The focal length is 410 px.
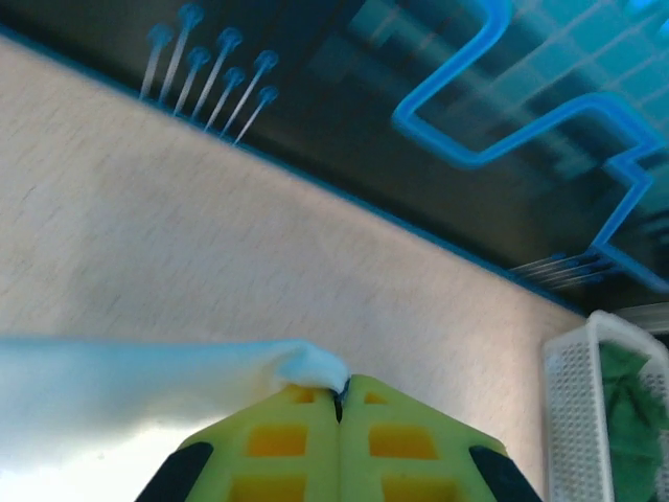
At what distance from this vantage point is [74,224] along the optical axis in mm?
370

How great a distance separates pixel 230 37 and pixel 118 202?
19.0 centimetres

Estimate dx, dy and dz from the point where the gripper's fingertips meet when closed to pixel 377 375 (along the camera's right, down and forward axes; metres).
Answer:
(0.052, 0.120, 0.407)

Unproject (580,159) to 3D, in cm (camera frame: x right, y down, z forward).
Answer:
(26.7, -9.9, 43.7)

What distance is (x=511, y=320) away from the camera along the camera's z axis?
2.189ft

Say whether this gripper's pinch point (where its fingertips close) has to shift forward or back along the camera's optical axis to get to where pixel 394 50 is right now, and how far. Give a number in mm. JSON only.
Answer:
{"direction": "forward", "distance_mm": 262}

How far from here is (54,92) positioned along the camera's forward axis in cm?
39.2

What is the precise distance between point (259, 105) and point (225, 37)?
0.273 ft

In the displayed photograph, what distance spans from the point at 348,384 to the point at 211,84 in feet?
1.36

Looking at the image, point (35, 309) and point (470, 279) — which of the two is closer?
point (35, 309)

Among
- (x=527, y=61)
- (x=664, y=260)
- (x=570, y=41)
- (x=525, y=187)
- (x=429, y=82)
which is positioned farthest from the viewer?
(x=664, y=260)

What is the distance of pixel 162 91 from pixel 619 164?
50.4 centimetres

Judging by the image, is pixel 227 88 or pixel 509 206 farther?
pixel 509 206

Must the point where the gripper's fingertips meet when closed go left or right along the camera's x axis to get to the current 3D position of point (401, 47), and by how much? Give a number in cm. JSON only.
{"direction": "right", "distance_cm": 5.7}

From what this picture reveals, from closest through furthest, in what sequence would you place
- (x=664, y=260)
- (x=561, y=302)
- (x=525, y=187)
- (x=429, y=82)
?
(x=429, y=82) → (x=525, y=187) → (x=664, y=260) → (x=561, y=302)

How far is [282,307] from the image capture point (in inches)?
18.03

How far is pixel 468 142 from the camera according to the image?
443 millimetres

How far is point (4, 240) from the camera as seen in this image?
13.36 inches

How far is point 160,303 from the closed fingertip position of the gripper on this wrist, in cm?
34.3

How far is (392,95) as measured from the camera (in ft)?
1.31

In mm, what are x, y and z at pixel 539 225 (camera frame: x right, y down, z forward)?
(287, -35, 565)

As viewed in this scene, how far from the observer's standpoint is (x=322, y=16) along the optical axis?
0.34 metres

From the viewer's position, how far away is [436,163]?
0.48 metres

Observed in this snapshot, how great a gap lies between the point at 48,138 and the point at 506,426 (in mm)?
672

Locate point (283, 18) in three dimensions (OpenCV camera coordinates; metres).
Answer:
(-0.043, -0.197, 0.344)

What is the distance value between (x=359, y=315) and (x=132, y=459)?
28.1cm
